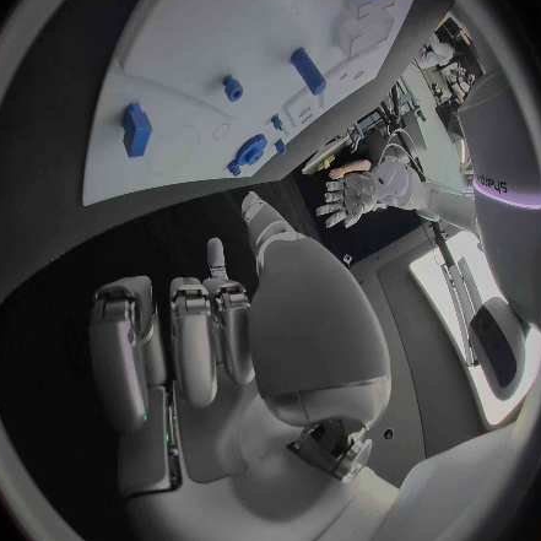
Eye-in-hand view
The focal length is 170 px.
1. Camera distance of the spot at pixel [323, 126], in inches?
15.6 inches
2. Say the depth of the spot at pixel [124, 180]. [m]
0.108 meters
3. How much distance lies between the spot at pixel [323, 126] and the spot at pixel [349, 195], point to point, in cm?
18.1 centimeters
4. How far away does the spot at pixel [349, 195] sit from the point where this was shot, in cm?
39.5 centimeters
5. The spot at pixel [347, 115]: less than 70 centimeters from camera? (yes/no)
yes
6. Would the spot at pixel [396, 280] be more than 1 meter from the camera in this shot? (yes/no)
yes
